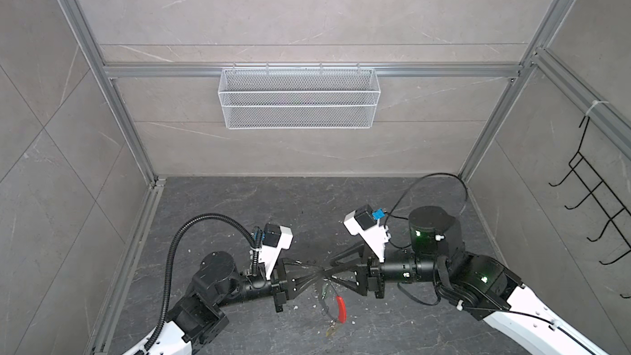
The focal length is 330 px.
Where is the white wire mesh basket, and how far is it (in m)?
(245, 94), 0.919 m
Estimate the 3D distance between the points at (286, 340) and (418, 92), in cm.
81.6
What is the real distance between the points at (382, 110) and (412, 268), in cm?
65.8
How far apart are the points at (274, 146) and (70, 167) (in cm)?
61.0
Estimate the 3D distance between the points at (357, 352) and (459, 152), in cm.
79.8
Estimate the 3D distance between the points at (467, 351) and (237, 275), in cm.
66.2
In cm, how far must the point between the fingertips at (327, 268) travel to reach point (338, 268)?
4.3
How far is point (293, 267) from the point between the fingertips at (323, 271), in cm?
6.3
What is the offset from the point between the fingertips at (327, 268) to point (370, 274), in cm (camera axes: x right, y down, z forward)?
6.0, -0.5, -7.9
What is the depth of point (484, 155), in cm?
116.2
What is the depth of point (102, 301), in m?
0.976
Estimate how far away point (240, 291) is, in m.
0.576
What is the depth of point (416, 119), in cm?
107.7
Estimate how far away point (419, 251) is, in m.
0.510
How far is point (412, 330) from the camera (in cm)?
87.7
